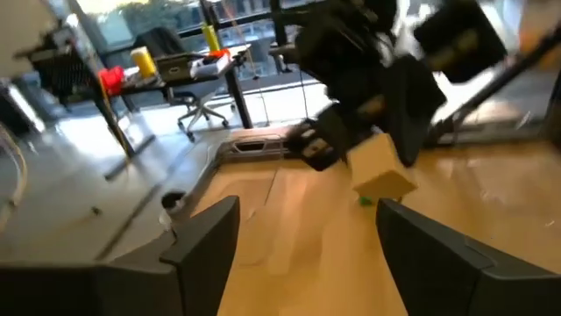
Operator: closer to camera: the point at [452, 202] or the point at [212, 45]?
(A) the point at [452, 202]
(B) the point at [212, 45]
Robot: (A) the point at [452, 202]
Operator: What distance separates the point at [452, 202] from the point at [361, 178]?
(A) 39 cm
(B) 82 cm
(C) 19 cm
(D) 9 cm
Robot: (A) 39 cm
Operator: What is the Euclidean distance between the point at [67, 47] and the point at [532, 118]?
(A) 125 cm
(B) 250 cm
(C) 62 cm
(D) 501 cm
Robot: (B) 250 cm
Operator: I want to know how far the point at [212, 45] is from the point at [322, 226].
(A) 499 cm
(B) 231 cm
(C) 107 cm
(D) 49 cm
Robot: (B) 231 cm
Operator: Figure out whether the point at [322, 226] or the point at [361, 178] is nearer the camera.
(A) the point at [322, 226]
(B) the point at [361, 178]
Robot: (B) the point at [361, 178]
